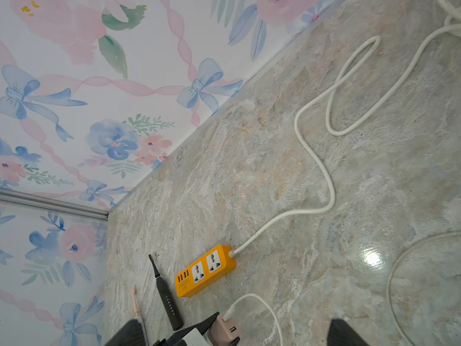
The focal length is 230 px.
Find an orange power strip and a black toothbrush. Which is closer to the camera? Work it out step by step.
Orange power strip: at (210, 268), depth ≈ 48.0 cm
Black toothbrush: at (164, 291), depth ≈ 57.8 cm
Comparison: 48.0 < 57.8
Closer to the camera: orange power strip
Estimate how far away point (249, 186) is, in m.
0.507
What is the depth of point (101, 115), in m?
0.614
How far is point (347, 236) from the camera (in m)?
0.358
